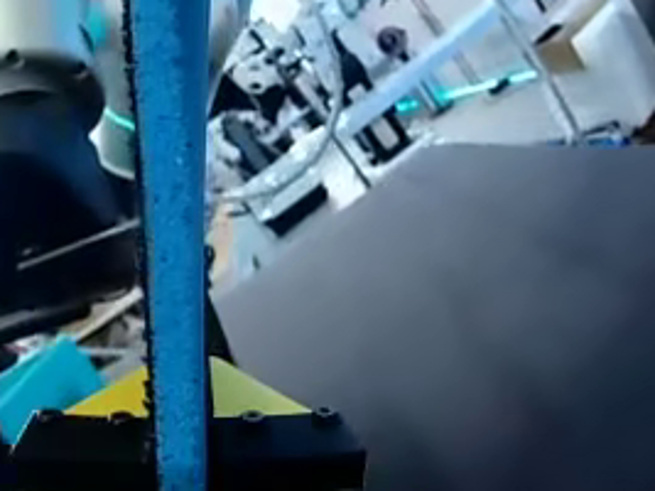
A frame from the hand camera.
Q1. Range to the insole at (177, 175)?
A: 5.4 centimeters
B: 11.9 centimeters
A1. A

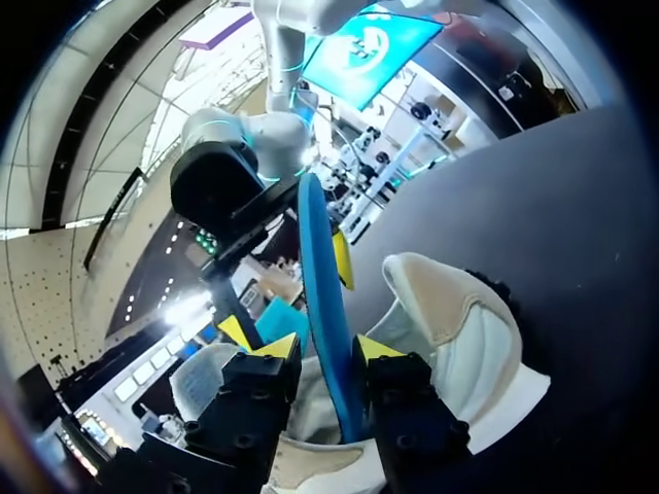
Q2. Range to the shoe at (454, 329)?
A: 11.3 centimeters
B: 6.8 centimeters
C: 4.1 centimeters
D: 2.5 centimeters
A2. B

